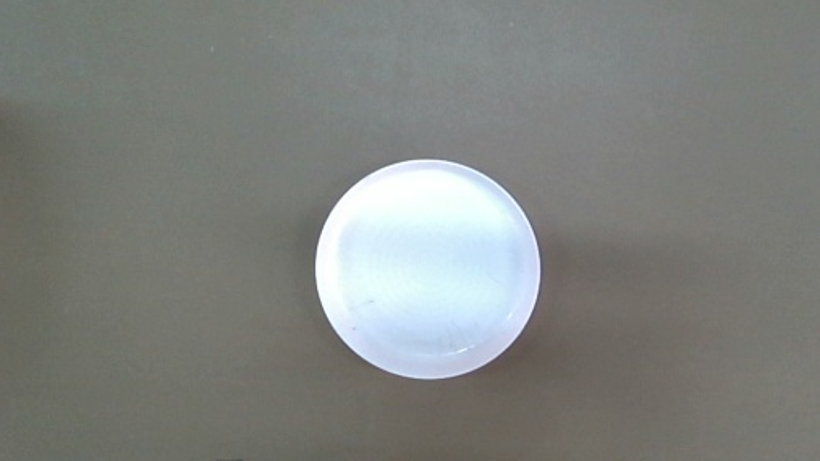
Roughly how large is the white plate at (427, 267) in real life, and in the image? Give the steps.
Real size ~ 18.4 cm
Opposite edges: (316, 269), (539, 269)
Apparent size = 539 - 316 = 223 px
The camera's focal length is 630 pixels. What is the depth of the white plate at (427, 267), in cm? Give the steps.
Distance = focal length * real size / apparent size = 630 * 18.4 / 223 = 52.0 cm
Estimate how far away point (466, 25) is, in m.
0.498
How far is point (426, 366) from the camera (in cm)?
53.6
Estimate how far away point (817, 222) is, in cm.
52.7
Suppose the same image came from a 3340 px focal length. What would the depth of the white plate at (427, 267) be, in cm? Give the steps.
Distance = focal length * real size / apparent size = 3340 * 18.4 / 223 = 275.6 cm
